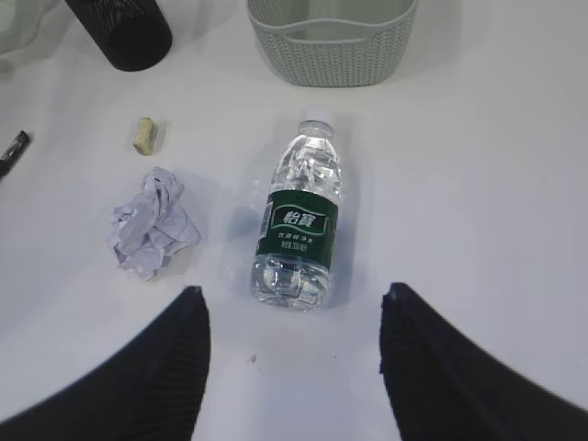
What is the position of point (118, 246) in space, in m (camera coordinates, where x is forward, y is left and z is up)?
(0.360, 0.142, -0.034)

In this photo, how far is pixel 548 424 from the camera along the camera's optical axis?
61mm

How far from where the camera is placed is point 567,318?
1.109ft

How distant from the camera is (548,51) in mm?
437

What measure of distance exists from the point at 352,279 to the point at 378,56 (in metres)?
0.199

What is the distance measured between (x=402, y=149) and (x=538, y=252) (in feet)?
0.465

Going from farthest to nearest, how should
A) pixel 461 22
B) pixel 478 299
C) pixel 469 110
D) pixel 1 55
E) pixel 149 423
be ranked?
pixel 1 55 → pixel 461 22 → pixel 469 110 → pixel 478 299 → pixel 149 423

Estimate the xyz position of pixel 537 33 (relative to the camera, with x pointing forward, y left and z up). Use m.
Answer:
(0.448, -0.238, 0.168)

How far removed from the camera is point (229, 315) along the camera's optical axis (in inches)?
14.93

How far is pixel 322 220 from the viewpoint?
13.68 inches

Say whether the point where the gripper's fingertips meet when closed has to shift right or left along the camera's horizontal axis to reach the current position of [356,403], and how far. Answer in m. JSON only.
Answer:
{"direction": "right", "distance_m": 0.046}

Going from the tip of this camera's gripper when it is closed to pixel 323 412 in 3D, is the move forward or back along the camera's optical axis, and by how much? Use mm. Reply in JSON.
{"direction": "forward", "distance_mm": 216}

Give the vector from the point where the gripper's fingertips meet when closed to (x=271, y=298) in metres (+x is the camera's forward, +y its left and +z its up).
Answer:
(0.220, 0.017, -0.046)

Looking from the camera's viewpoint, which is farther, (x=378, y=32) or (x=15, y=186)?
(x=15, y=186)

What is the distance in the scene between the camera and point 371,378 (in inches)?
13.46

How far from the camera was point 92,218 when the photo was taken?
1.447 ft

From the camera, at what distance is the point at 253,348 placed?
14.36 inches

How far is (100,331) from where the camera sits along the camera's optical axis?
0.392m

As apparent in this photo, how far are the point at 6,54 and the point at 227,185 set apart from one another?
1.172 feet

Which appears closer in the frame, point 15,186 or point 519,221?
point 519,221

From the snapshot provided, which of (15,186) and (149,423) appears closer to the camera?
(149,423)

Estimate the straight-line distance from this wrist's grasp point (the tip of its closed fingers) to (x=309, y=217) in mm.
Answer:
223

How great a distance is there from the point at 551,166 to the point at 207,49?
370mm

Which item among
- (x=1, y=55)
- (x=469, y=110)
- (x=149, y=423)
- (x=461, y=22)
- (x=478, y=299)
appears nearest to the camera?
(x=149, y=423)

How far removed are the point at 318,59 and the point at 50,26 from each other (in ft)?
1.236

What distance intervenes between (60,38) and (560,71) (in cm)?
55.8

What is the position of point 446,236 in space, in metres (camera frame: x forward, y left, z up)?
(0.378, -0.126, -0.028)
